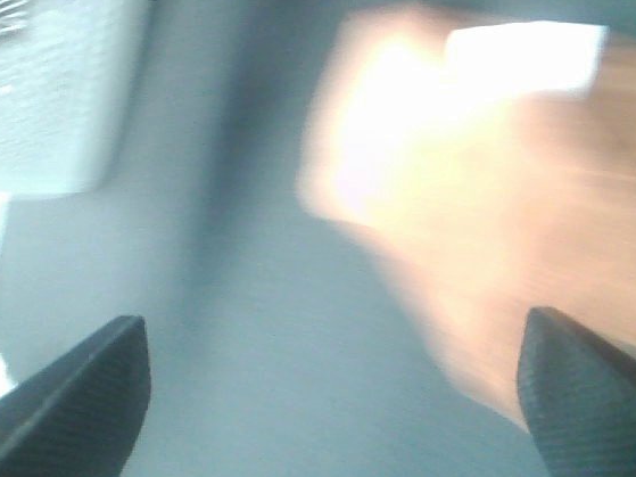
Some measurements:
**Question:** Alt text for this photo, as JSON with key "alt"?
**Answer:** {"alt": "Blurry wrist-camera view of a pale peach item with a white patch on a grey-green surface, with two dark gripper fingers at the bottom corners"}

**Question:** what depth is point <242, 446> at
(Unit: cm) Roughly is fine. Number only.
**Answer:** 36

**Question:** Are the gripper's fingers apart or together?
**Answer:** Apart

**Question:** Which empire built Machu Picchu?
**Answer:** The Inca Empire

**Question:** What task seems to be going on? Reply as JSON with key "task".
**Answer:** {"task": "moving the gripper near a blurry item, possibly to pick it up"}

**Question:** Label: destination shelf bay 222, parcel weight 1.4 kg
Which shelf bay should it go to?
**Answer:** It should go to shelf bay 222.

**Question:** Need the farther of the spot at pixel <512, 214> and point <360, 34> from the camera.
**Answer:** point <360, 34>

